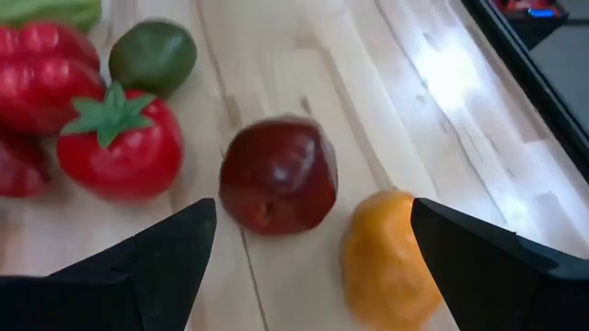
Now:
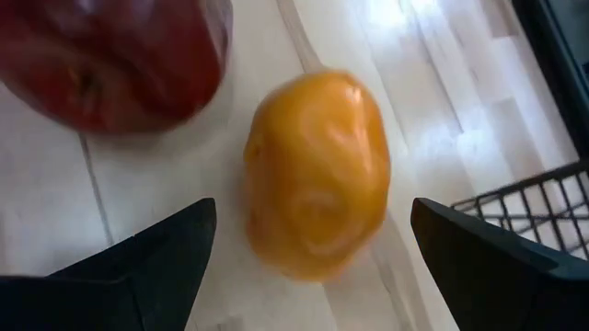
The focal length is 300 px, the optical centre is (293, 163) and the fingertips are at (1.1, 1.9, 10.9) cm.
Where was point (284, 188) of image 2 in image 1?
[379, 270]
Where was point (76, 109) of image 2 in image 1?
[258, 223]
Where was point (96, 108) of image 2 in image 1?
[270, 223]
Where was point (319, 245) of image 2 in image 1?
[403, 310]
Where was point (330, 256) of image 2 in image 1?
[410, 319]
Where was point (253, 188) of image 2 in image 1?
[354, 269]
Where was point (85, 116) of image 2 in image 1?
[262, 226]
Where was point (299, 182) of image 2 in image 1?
[388, 267]
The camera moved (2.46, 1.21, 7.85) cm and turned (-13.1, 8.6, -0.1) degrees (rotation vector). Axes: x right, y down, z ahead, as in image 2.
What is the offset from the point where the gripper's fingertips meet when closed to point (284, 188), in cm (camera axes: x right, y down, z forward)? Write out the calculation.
In image 1: (379, 270)
Lens distortion: small
Corrected for the turn = (379, 270) rotated by (13.1, -8.6, 0.1) degrees = (329, 195)
Shift in x = 329 - 284 = 45 px
Pixels from centre = 329 - 293 = 36 px
Depth = (focal length * move right - pixels from centre * move ahead) / shift = (300 * 2.46 - 36 * 7.85) / 45 = (738 - 282.6) / 45 = 455.4 / 45 = 10.1 cm
Right of the camera = (x - centre x) * depth / focal length = (284 - 293) * 10.1 / 300 = -0.3 cm
Down from the camera = (y - centre y) * depth / focal length = (188 - 163) * 10.1 / 300 = 0.8 cm
Offset = (right, down, depth) - fingertips = (-0.3, 0.8, 10.1) - (1.1, 1.9, 10.9) = (-1.4, -1.1, -0.8) cm
If I closed now, would that point be between the fingertips? maybe
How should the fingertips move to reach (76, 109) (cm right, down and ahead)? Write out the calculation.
In image 1: (258, 223)
Lens distortion: small
Corrected for the turn = (258, 223) rotated by (13.1, -8.6, 0.1) degrees = (212, 154)
Shift in x = 212 - 76 = 136 px
Pixels from centre = 212 - 293 = -81 px
Depth = (focal length * move right - pixels from centre * move ahead) / shift = (300 * 2.46 - (-81) * 7.85) / 136 = (738 - (-635.85)) / 136 = 1373.85 / 136 = 10.1 cm
Right of the camera = (x - centre x) * depth / focal length = (76 - 293) * 10.1 / 300 = -7.3 cm
Down from the camera = (y - centre y) * depth / focal length = (109 - 163) * 10.1 / 300 = -1.8 cm
Offset = (right, down, depth) - fingertips = (-7.3, -1.8, 10.1) - (1.1, 1.9, 10.9) = (-8.4, -3.7, -0.8) cm
If I closed now, would that point be between the fingertips? no
